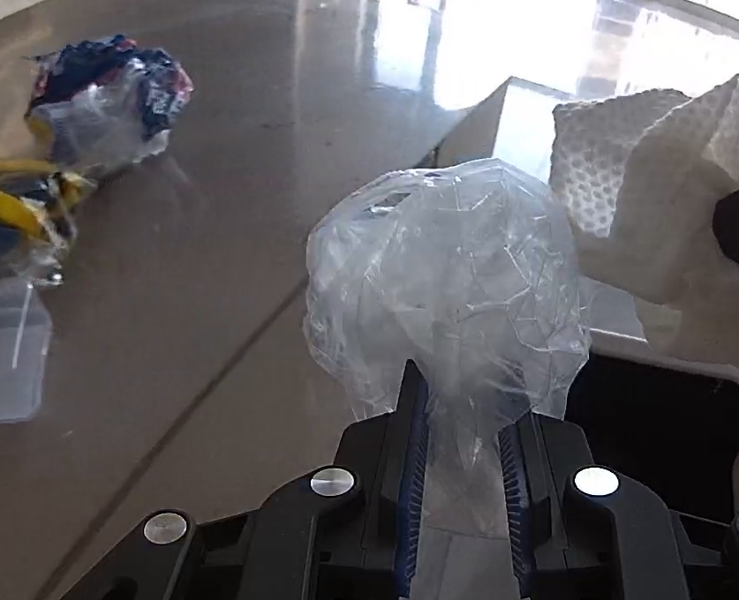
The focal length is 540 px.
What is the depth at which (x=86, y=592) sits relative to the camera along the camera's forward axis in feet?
0.187

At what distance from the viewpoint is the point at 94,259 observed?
0.251 metres

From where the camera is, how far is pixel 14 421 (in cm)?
18.3

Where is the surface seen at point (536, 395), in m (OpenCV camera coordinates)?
(0.031, 0.019, 0.099)

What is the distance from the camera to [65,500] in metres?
0.165

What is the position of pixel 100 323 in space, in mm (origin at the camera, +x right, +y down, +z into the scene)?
(-122, 13, 224)

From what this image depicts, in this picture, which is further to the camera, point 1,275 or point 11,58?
point 11,58

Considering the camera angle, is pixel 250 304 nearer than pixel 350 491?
No

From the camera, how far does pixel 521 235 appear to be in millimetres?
105

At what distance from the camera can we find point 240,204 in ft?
0.946

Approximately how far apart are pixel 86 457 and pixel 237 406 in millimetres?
64

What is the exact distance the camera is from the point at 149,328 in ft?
0.734

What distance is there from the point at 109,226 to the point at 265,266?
0.317ft

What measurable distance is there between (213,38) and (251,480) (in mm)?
447

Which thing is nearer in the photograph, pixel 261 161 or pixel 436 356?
pixel 436 356

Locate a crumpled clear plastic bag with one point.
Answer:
(444,279)

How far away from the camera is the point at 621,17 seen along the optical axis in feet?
7.394

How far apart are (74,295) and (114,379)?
58 mm
